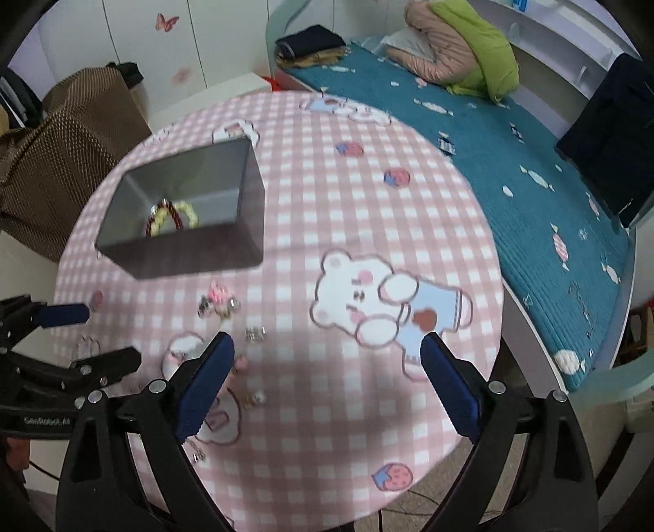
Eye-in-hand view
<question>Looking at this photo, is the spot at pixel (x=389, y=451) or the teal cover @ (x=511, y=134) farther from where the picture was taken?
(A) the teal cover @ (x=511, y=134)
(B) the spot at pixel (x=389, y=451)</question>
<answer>(A) the teal cover @ (x=511, y=134)</answer>
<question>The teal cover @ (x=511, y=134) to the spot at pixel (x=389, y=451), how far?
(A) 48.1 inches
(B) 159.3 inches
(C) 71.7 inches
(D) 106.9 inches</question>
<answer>(A) 48.1 inches</answer>
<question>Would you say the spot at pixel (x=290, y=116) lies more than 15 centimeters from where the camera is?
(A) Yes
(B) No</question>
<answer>(A) Yes</answer>
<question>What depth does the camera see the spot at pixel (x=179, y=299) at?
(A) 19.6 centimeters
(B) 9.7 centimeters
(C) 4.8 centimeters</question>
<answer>(A) 19.6 centimeters</answer>
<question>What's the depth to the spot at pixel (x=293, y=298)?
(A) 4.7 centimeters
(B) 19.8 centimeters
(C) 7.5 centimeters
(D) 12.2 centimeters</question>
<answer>(B) 19.8 centimeters</answer>
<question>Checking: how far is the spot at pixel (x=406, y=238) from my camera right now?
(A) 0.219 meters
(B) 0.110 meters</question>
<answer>(A) 0.219 meters</answer>
